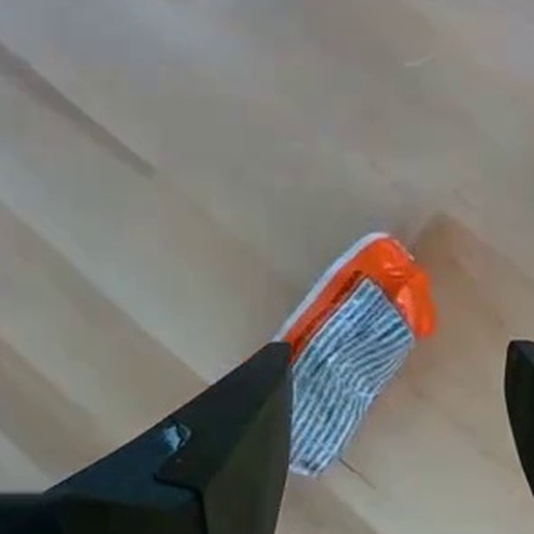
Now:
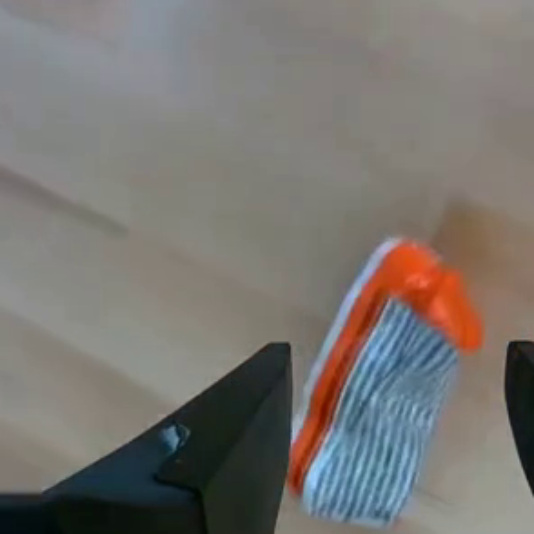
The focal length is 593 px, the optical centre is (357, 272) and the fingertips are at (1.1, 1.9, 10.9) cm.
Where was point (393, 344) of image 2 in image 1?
[359, 316]
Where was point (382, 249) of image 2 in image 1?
[367, 238]
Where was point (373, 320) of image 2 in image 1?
[348, 293]
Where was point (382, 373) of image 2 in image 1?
[343, 339]
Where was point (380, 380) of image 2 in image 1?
[340, 345]
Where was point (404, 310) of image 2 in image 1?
[376, 290]
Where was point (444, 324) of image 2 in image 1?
[406, 309]
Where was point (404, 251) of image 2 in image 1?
[385, 244]
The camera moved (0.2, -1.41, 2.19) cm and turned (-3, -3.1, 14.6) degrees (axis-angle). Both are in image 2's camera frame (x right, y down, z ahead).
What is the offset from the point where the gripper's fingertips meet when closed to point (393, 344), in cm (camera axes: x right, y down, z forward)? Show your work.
In image 1: (359, 316)
Lens distortion: small
With the camera's turn undone = (359, 316) rotated by (3, 3.1, -14.6) degrees = (398, 279)
Parallax in y = 279 - 344 = -65 px
Pixels from centre = 279 - 272 = 7 px
Depth = (focal length · move down - pixels from centre · move ahead) / parallax = (593 · (-1.41) - 7 · 2.19) / (-65) = (-836.13 - 15.33) / (-65) = -851.46 / (-65) = 13.1 cm
Right of the camera = (x - centre x) · depth / focal length = (393 - 357) · 13.1 / 593 = 0.8 cm
Down from the camera = (y - centre y) · depth / focal length = (344 - 272) · 13.1 / 593 = 1.6 cm
Offset = (right, down, depth) - fingertips = (0.8, 1.6, 13.1) - (1.1, 1.9, 10.9) = (-0.3, -0.3, 2.2) cm
Is that point where the fingertips would close? no
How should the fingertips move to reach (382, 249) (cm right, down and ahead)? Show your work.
In image 1: (367, 238)
Lens distortion: small
With the camera's turn undone = (367, 238) rotated by (3, 3.1, -14.6) degrees = (386, 201)
Parallax in y = 201 - 249 = -48 px
Pixels from centre = 201 - 272 = -71 px
Depth = (focal length · move down - pixels from centre · move ahead) / parallax = (593 · (-1.41) - (-71) · 2.19) / (-48) = (-836.13 - (-155.49)) / (-48) = -680.64 / (-48) = 14.2 cm
Right of the camera = (x - centre x) · depth / focal length = (382 - 357) · 14.2 / 593 = 0.6 cm
Down from the camera = (y - centre y) · depth / focal length = (249 - 272) · 14.2 / 593 = -0.6 cm
Offset = (right, down, depth) - fingertips = (0.6, -0.6, 14.2) - (1.1, 1.9, 10.9) = (-0.5, -2.5, 3.3) cm
Is that point where the fingertips would close? no
